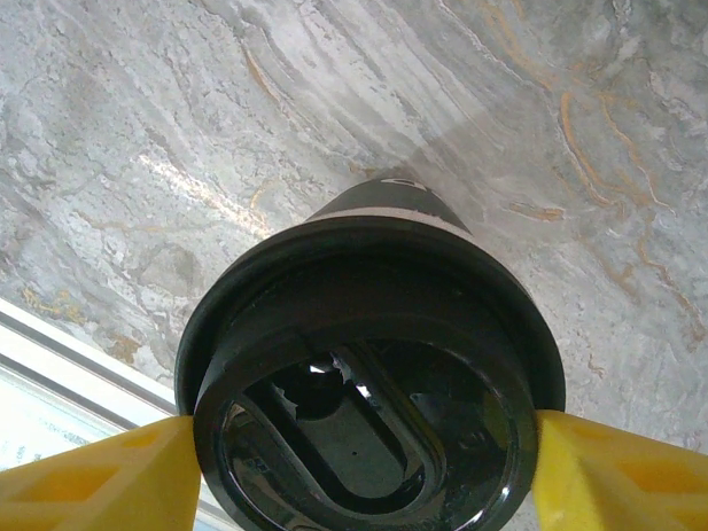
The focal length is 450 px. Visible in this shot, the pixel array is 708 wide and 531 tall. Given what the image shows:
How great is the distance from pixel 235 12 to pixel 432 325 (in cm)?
17.0

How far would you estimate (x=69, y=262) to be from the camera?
0.239m

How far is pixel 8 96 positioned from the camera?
0.210m

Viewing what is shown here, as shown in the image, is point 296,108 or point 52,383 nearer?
point 296,108

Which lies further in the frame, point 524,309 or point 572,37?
point 572,37

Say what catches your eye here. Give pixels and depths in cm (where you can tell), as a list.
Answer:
- small black paper cup [380,201]
- grey marble table [164,130]: 20.7 cm
- round black plastic lid [370,372]: 8.3 cm

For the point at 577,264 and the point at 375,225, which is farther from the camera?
the point at 577,264

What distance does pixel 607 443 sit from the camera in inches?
2.93

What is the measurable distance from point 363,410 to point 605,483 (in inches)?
1.65

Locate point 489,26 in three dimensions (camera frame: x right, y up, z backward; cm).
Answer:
(5.4, 9.5, -17.6)

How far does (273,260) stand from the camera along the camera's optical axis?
92 mm

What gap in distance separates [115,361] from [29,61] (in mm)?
160

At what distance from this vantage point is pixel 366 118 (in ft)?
0.638

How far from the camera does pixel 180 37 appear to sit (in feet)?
0.627

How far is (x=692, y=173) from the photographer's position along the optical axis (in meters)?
0.187

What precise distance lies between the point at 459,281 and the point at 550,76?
133 mm

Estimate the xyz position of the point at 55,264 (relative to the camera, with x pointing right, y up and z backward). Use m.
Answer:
(-0.160, 0.001, -0.240)

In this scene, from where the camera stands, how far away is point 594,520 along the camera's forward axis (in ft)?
0.218
